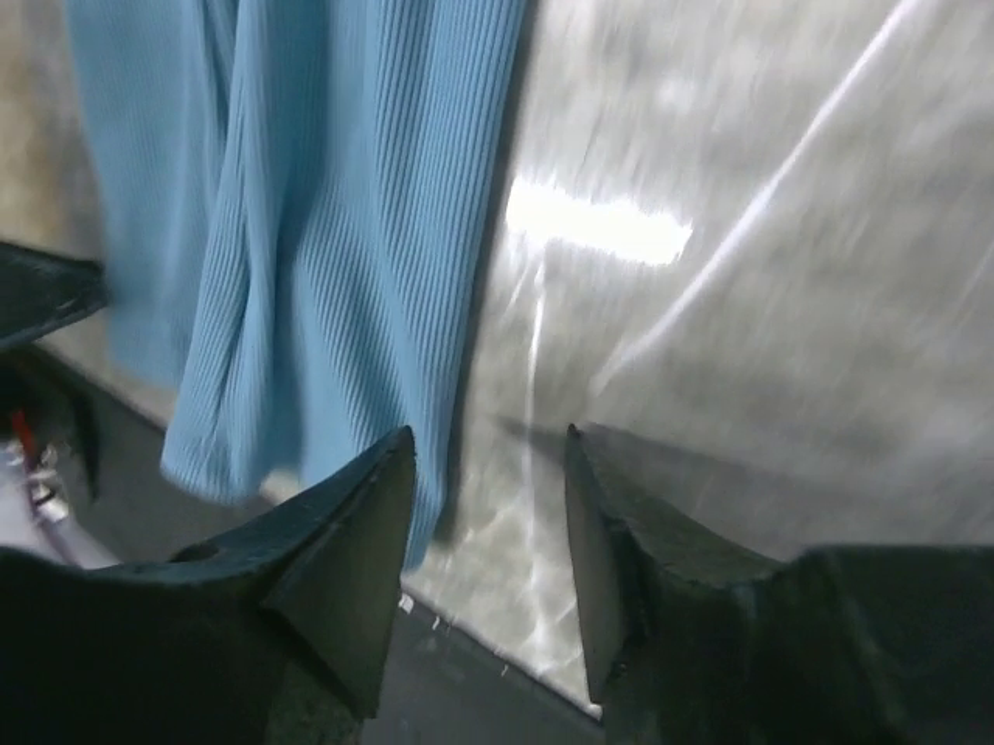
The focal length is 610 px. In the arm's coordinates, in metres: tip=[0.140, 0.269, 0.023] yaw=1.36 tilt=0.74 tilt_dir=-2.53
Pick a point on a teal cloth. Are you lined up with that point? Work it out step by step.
Teal cloth: at (295, 151)
Spot straight below the gripper: (519, 422)
Offset right in the image ≈ -0.060 m
Offset up in the image ≈ 0.066 m
Image right, in the arm's axes = (cos(yaw), sin(yaw)) = (cos(1.36), sin(1.36)) = (0.209, 0.978)
Image up, in the arm's axes = (-sin(yaw), cos(yaw)) = (-0.978, 0.209)
Move = offset right · image right + offset up · image up = -0.060 · (0.209, 0.978) + 0.066 · (-0.978, 0.209) = (-0.077, -0.045) m
New position = tip + move = (0.140, 0.269) + (-0.077, -0.045) = (0.063, 0.224) m
Length of the move = √((-0.077)² + (-0.045)²) = 0.089 m
Lined up (within 0.02 m)? 0.089 ≥ 0.02, so no
